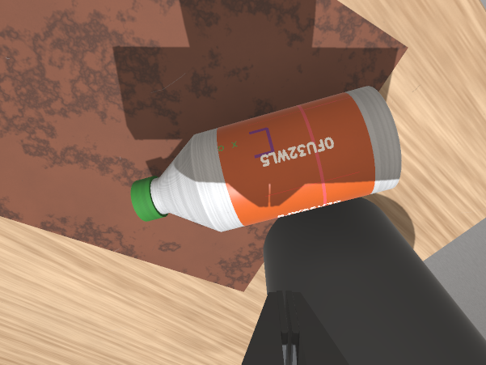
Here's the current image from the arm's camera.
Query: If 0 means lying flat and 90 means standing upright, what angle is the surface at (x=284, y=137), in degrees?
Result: About 50 degrees
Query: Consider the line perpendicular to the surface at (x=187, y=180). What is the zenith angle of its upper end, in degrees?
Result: About 47 degrees
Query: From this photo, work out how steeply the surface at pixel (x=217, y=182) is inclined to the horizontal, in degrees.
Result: About 24 degrees
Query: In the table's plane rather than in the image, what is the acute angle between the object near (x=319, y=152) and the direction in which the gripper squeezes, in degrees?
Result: About 16 degrees
